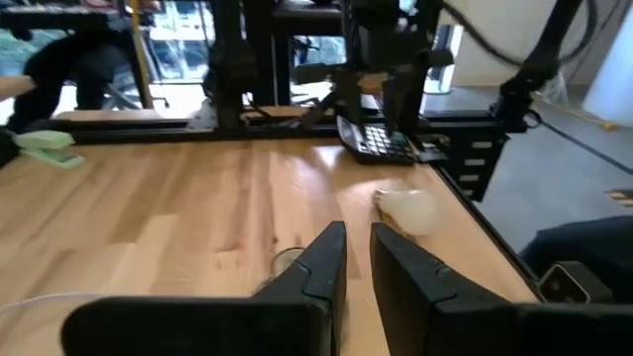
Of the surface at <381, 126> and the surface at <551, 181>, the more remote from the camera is the surface at <551, 181>.
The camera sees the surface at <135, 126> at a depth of 0.62 meters.
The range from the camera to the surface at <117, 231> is 0.39 meters.
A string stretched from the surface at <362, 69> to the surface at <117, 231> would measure 0.35 meters.
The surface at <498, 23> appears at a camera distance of 2.99 meters.
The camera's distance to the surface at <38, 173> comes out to 0.49 meters.
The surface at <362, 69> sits 0.35 meters from the camera.
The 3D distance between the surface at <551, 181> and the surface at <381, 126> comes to 1.83 meters.
